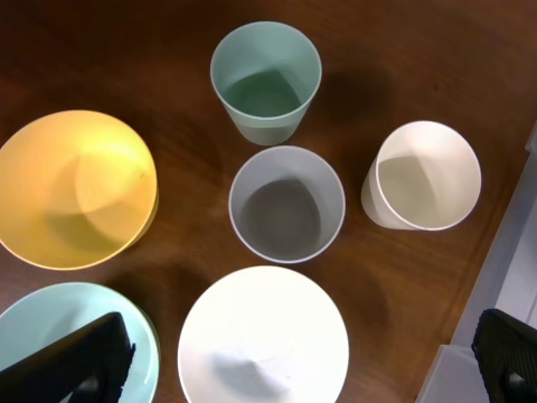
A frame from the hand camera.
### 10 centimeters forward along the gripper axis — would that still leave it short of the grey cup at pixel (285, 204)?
yes

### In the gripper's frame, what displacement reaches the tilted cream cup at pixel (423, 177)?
10.2 centimeters to the right, 4.7 centimeters down, 22.3 centimeters forward

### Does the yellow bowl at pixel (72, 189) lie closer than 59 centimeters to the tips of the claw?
yes

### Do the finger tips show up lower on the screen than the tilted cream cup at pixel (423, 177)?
yes

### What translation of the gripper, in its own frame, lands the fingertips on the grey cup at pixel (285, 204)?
1.8 centimeters to the left, 6.9 centimeters down, 21.4 centimeters forward

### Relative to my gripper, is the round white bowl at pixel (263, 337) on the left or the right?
left

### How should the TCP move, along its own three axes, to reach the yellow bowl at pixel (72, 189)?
19.7 centimeters to the left, 5.2 centimeters down, 20.6 centimeters forward

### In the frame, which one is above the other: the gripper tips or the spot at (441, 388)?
the gripper tips

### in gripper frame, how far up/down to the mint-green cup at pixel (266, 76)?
3.2 centimeters up

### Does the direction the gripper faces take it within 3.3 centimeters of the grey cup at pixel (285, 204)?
no

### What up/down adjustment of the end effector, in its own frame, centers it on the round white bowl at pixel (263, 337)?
15.6 centimeters down

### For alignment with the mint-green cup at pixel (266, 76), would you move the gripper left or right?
left

